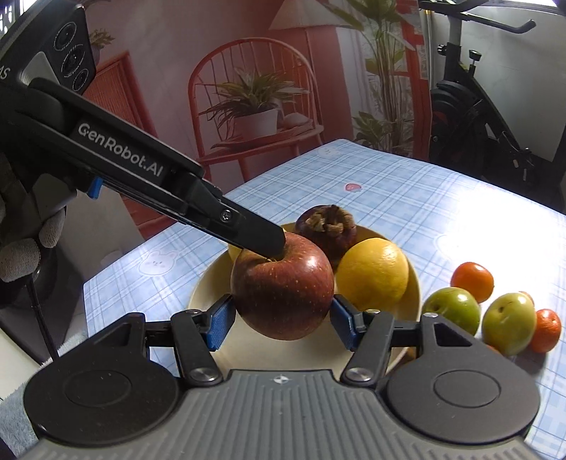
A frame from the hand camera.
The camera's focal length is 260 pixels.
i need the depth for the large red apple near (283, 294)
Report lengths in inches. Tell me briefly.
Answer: The large red apple near (283, 294) sits 4.4 in from the camera.
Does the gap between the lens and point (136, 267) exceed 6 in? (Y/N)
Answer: Y.
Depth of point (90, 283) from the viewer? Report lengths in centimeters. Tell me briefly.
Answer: The camera sees point (90, 283) at a depth of 32.2 cm.
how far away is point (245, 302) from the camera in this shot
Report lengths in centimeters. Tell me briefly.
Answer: Along the camera's viewing axis, point (245, 302) is 11.7 cm out.
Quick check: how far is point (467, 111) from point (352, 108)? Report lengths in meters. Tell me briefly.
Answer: From point (467, 111) to point (352, 108) it is 0.482 m.
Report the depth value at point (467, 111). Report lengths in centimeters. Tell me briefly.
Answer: The z-distance from the camera to point (467, 111) is 76.2 cm.
